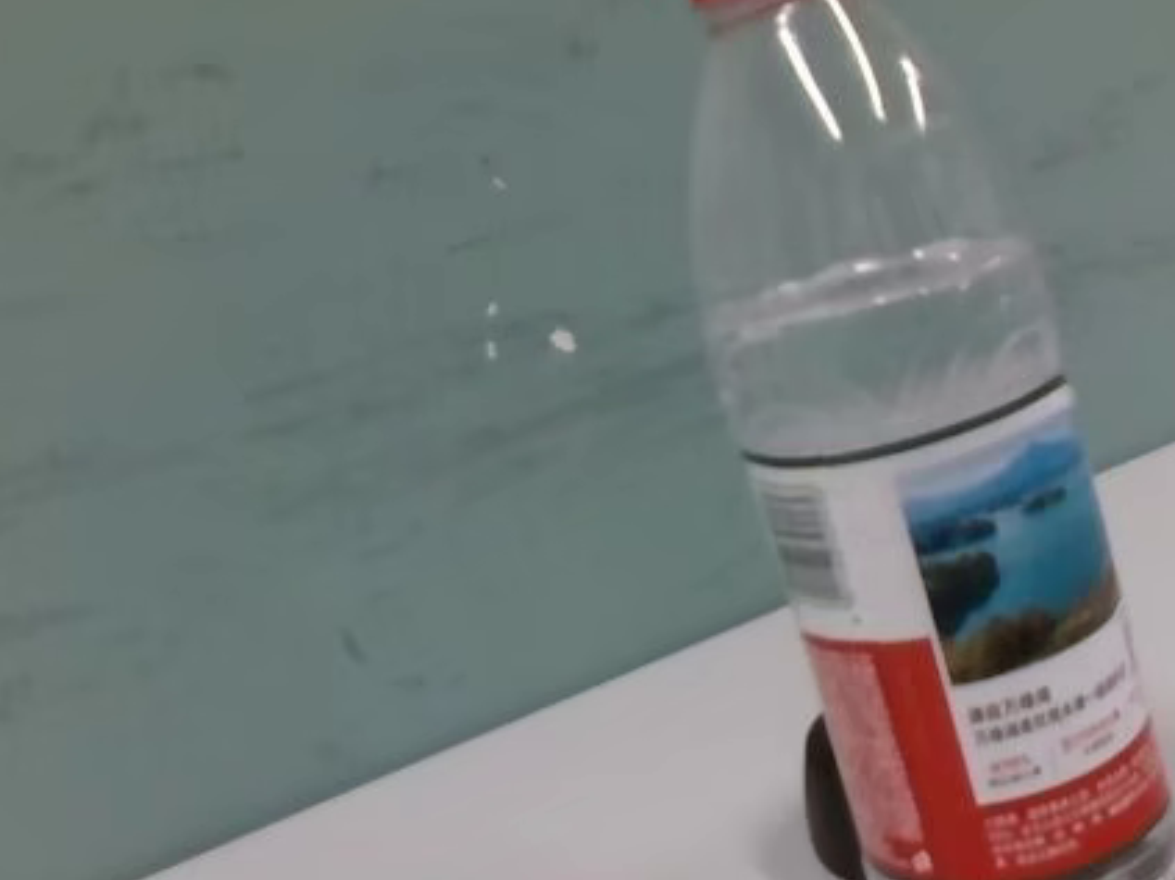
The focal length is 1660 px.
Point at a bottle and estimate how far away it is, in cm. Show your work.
Pixel: (881, 331)
Edges: (759, 495), (1070, 400)
Apparent size = sqrt((1070 - 759)**2 + (495 - 400)**2) = 325 px
Physical size ~ 5.9 cm
Depth = focal length * physical size / apparent size = 1660 * 5.9 / 325 = 30.1 cm
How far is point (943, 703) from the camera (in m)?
0.307
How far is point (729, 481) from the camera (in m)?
0.624
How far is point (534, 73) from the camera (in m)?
0.571
